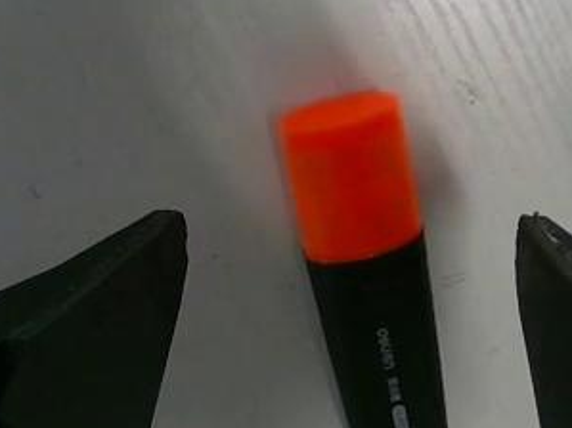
1. distance from camera to the spot at <343, 115>?
About 0.154 m
2. How do the spot at <106, 41> and the spot at <442, 348> compare, which is closer to the camera?
The spot at <106, 41>
3. Which one is farther, camera-wise: the spot at <471, 333> or the orange cap at <356, 190>?
The spot at <471, 333>
4. Is distance camera to the spot at <108, 31> smaller than 0.09 m? True or false?
False
5. Camera distance of the spot at <169, 369>?
About 0.191 m
6. Work out how far the spot at <264, 411> is from the camera's viewpoint.
About 0.198 m
7. Now find how far the orange cap at <356, 190> is from the spot at <343, 115>.
About 0.016 m
